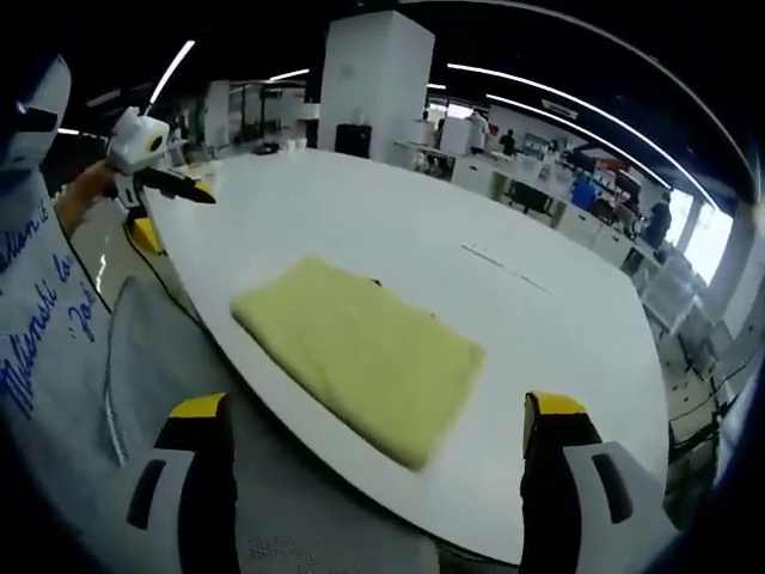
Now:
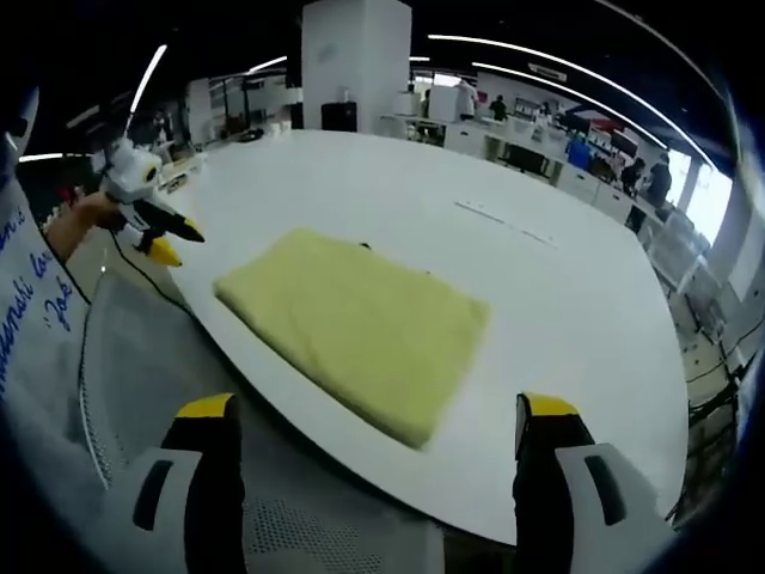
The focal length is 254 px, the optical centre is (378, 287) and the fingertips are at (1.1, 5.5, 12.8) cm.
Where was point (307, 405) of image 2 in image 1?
[319, 428]
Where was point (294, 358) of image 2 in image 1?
[308, 384]
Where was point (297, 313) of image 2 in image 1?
[310, 343]
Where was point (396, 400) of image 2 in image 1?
[397, 426]
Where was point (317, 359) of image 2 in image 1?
[329, 387]
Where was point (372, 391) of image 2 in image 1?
[378, 419]
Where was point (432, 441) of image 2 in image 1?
[429, 466]
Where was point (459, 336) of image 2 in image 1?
[456, 376]
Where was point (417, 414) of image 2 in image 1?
[416, 440]
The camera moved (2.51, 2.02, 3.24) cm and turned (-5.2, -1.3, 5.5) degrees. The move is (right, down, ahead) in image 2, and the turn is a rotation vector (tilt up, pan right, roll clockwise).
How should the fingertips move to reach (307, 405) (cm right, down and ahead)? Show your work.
Match in image 1: (319, 428)
Lens distortion: noticeable, but triangulation still works here
Without the rotation = (319, 428) rotated by (5.2, 1.3, -5.5) degrees = (340, 403)
Shift in x = 340 - 307 = 33 px
Pixels from centre = 340 - 378 = -38 px
Depth = (focal length * move right - pixels from centre * move ahead) / shift = (254 * 2.51 - (-38) * 3.24) / 33 = (637.54 - (-123.12)) / 33 = 760.66 / 33 = 23.1 cm
Right of the camera ≈ -7.1 cm
Down from the camera ≈ 12.0 cm
Offset = (right, down, depth) - fingertips = (-7.1, 12.0, 23.1) - (1.1, 5.5, 12.8) = (-8.2, 6.5, 10.3) cm
Between the fingers? no
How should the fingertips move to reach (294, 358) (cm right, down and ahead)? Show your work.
Match in image 1: (308, 384)
Lens distortion: small
Without the rotation = (308, 384) rotated by (5.2, 1.3, -5.5) degrees = (324, 364)
Shift in x = 324 - 294 = 30 px
Pixels from centre = 324 - 378 = -54 px
Depth = (focal length * move right - pixels from centre * move ahead) / shift = (254 * 2.51 - (-54) * 3.24) / 30 = (637.54 - (-174.96)) / 30 = 812.5 / 30 = 27.1 cm
Right of the camera ≈ -9.5 cm
Down from the camera ≈ 8.0 cm
Offset = (right, down, depth) - fingertips = (-9.5, 8.0, 27.1) - (1.1, 5.5, 12.8) = (-10.6, 2.5, 14.3) cm
Between the fingers? no
